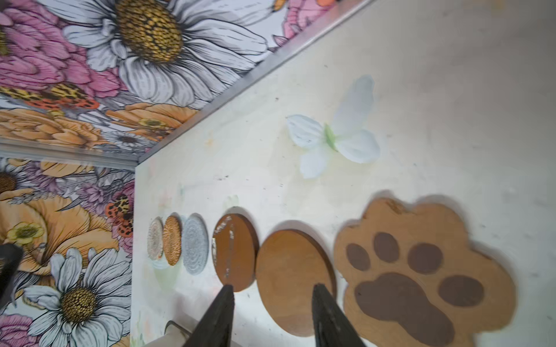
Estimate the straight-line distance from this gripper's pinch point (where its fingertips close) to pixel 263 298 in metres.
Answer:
0.183

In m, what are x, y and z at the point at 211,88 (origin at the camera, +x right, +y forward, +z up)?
(-0.120, 0.384, 0.176)

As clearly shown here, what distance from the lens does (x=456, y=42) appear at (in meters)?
0.152

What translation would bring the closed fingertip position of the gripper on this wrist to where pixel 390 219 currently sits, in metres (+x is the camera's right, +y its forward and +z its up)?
(0.103, 0.073, 0.022)

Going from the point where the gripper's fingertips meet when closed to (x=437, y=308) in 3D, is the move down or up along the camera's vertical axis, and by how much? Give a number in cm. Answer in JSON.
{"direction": "down", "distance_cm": 3.6}

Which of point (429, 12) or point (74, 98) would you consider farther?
point (74, 98)

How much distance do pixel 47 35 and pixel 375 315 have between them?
48.7 cm

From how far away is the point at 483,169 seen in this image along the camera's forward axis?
137mm

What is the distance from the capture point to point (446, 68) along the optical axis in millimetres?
155

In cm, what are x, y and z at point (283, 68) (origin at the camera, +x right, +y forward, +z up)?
(1.5, 26.9, 14.9)

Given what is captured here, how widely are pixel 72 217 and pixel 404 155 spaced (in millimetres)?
914

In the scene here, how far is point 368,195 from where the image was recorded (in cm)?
18.7

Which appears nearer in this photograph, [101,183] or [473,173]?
[473,173]

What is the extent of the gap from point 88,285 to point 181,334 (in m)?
0.507

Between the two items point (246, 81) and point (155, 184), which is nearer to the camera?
point (246, 81)

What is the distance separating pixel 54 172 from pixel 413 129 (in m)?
0.940

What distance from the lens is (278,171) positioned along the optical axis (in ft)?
0.868

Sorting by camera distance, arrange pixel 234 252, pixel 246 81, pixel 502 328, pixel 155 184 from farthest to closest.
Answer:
pixel 155 184, pixel 246 81, pixel 234 252, pixel 502 328

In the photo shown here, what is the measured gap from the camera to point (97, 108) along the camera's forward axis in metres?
0.425

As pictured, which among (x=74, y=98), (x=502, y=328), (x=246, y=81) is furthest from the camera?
(x=74, y=98)

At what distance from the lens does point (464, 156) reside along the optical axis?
14.4cm

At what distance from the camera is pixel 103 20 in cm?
23.9

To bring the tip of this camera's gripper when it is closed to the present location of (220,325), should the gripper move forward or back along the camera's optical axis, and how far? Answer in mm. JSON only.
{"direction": "back", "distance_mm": 26}

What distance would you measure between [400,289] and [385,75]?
17.8 cm

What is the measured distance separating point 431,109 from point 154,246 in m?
0.624

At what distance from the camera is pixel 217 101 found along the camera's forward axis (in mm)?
400

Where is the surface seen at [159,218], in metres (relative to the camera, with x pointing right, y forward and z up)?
(-0.311, 0.538, -0.090)
